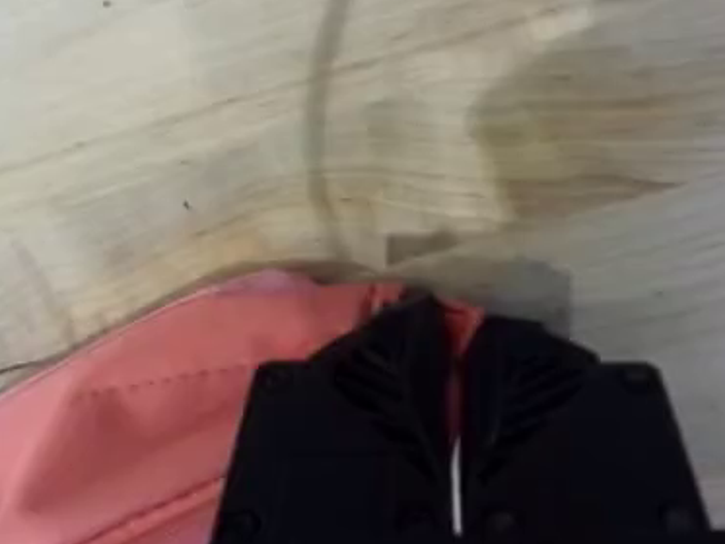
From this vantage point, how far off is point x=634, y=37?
That's 174 millimetres.
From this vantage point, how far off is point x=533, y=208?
That's 196 millimetres.
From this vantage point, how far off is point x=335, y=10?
That's 196 millimetres.
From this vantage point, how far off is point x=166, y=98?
That's 220 millimetres.
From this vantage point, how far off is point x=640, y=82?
That's 177 millimetres.
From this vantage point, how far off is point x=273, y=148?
That's 215 millimetres.
